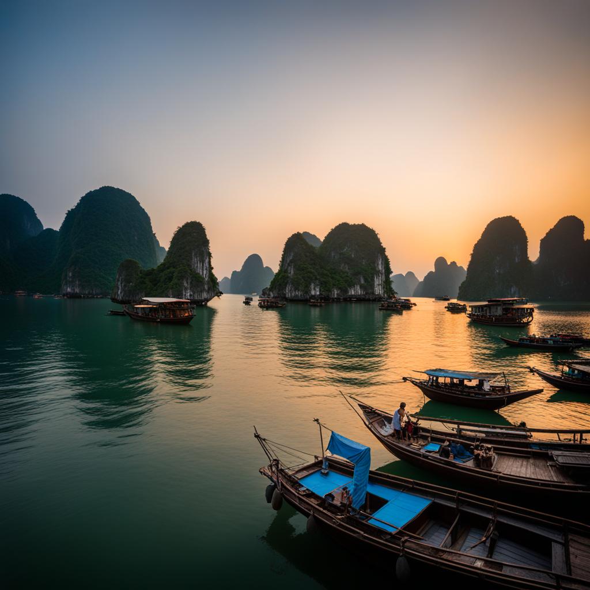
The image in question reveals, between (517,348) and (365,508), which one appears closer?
(365,508)

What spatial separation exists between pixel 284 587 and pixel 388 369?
65.9 feet

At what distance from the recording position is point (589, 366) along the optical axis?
20078 millimetres

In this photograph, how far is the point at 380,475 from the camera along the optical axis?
884 cm

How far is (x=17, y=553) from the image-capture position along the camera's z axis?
7594 millimetres

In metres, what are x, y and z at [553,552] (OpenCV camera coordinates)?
(5.07, 5.05, 6.36)

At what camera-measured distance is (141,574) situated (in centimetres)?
709

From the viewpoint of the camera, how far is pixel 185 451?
1248cm

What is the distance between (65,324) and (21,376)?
32.4m

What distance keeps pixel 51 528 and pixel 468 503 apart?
34.8ft

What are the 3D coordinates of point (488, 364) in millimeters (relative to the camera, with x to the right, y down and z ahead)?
(16287, 5832, 27219)

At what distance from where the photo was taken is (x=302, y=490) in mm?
8523

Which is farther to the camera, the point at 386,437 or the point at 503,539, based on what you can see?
the point at 386,437

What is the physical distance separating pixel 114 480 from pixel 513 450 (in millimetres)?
12883

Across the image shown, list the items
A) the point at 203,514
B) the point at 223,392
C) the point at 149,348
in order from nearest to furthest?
1. the point at 203,514
2. the point at 223,392
3. the point at 149,348

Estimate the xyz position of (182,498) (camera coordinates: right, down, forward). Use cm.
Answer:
(-336, 608, 970)

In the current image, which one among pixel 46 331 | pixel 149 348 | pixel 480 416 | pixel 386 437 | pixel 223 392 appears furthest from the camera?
pixel 46 331

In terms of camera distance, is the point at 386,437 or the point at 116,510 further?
the point at 386,437

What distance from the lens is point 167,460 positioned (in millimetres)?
11828

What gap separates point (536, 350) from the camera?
32656mm

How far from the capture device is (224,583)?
6953 mm

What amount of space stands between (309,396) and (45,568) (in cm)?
1341

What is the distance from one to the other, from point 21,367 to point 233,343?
18308 mm
